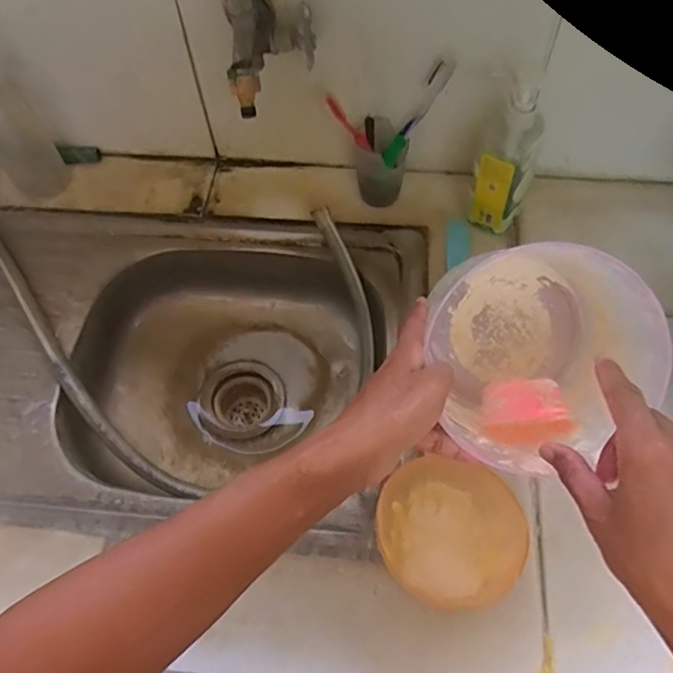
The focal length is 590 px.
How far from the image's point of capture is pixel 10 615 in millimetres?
306

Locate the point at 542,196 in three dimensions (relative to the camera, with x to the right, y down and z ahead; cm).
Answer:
(26.2, -17.8, 74.8)

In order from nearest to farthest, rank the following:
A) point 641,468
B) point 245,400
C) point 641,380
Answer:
point 641,468 < point 641,380 < point 245,400

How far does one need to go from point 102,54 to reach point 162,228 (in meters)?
0.223

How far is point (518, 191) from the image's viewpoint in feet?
2.177

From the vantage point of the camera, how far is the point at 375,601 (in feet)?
1.684

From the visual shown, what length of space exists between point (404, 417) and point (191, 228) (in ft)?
1.606

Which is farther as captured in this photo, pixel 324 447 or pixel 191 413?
pixel 191 413

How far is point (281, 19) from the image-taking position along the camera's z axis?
60.8cm

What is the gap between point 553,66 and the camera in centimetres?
68.6

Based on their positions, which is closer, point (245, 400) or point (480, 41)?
point (480, 41)

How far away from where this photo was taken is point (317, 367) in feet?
2.482

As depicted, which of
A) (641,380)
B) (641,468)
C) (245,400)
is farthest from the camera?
(245,400)

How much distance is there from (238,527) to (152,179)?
573mm

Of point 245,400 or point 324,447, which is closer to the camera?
point 324,447

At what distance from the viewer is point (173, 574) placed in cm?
31.8

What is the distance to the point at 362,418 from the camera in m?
0.354

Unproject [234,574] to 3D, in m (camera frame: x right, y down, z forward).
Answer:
(-0.058, 0.136, 0.335)

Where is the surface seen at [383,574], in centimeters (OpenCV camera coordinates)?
(4.2, 21.4, 52.6)

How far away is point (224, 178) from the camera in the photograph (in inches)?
30.56

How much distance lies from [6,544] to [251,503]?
36.5cm

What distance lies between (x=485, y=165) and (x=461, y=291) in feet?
0.599

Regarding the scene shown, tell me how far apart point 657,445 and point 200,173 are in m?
0.651
